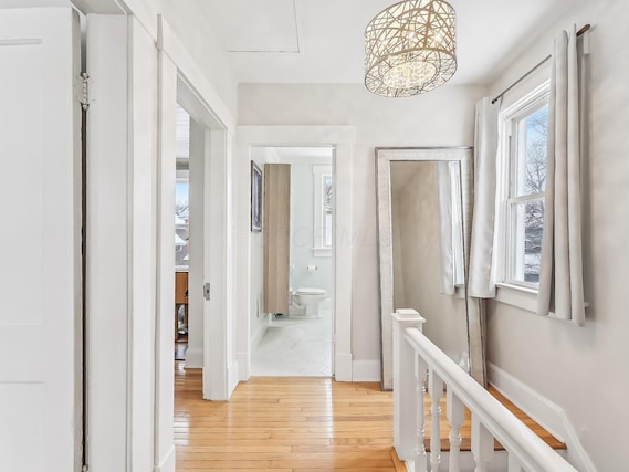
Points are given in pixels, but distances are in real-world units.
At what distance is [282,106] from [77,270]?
2.22 m

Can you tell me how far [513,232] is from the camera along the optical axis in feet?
8.88

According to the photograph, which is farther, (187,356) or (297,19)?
(187,356)

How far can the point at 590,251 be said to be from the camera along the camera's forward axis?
1.85 m

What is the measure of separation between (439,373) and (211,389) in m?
1.87

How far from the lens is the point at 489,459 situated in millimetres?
1070

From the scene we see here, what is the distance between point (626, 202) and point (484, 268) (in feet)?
3.97

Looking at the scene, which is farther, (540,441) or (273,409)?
(273,409)

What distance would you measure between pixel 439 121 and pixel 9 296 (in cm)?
298

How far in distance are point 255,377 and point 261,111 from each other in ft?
7.45

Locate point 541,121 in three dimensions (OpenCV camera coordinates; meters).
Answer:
(1.56, -0.79, 2.43)

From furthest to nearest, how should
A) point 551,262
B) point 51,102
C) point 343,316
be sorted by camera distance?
point 343,316
point 551,262
point 51,102

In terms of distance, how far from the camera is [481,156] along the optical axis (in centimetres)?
279

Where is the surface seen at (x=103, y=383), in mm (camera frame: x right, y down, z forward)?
(-766, 534, 1325)

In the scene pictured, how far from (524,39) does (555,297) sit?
1.69 meters

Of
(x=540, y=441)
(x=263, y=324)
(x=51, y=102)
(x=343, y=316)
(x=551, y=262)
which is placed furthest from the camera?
(x=263, y=324)

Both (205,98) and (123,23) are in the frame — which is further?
(205,98)

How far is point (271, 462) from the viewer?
1935 millimetres

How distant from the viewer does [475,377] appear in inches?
110

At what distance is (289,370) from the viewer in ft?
10.7

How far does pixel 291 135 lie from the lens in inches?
119

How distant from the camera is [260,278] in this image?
4560mm

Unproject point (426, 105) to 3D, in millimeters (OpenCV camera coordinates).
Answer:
(942, -1097, 3006)
